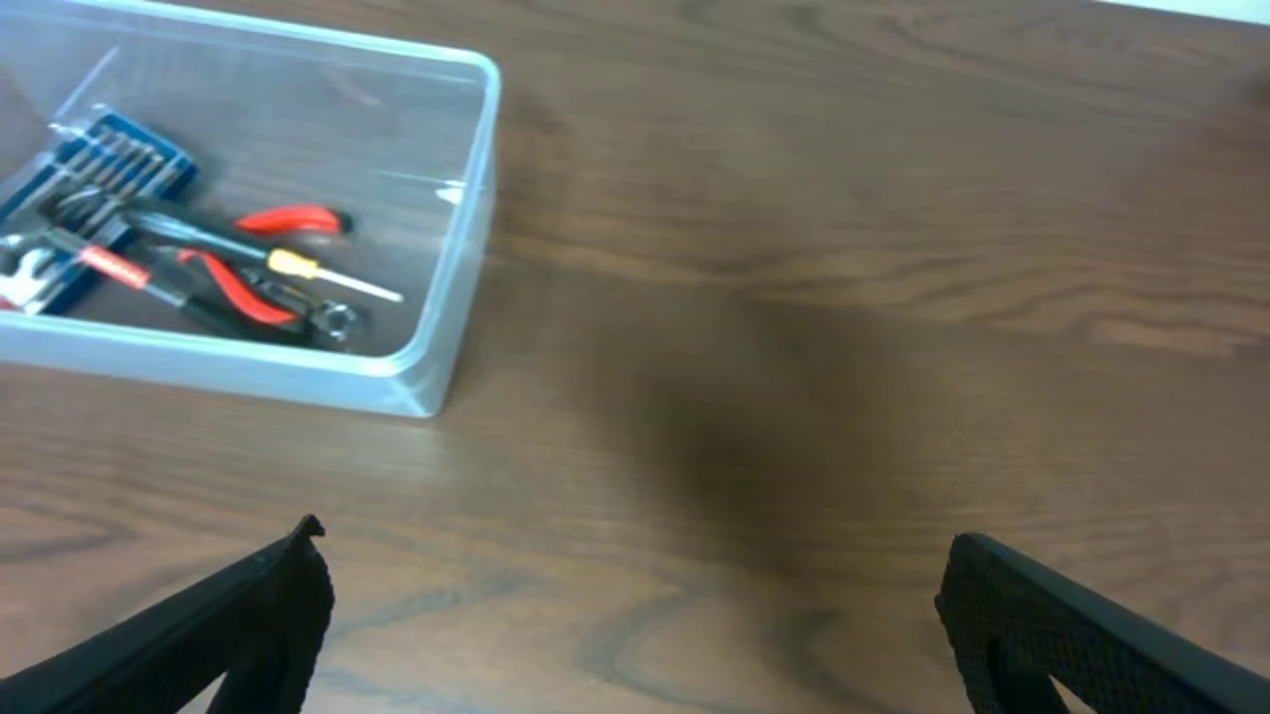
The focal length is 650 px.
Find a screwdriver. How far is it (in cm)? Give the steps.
Location: (179, 227)
Opposite edges: (125, 208), (402, 300)
Size in the image = √((402 - 125)² + (300 - 208)²) = 292 px
Physical size ≈ 16.1 cm
Distance = focal length · physical size / size in the image = 650 · 16.1 / 292 = 35.8 cm
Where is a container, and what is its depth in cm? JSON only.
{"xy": [328, 118], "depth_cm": 38.4}
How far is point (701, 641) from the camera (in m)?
0.319
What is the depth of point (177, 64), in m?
0.356
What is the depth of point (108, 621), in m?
0.300
